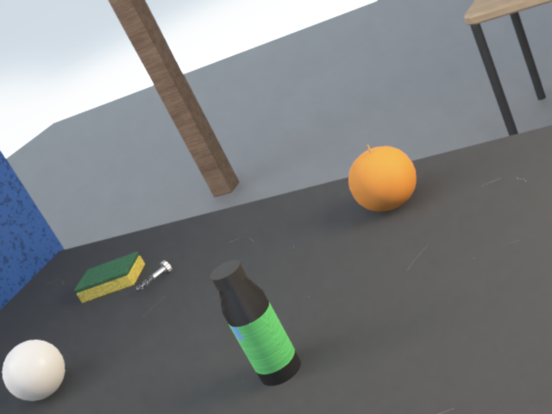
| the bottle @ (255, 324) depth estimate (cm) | 67.7 |
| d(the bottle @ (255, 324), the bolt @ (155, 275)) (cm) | 38.1 |
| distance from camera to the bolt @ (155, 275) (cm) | 102.8 |
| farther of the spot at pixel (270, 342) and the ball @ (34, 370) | ball @ (34, 370) |
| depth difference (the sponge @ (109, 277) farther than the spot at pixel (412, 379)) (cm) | 43.4 |
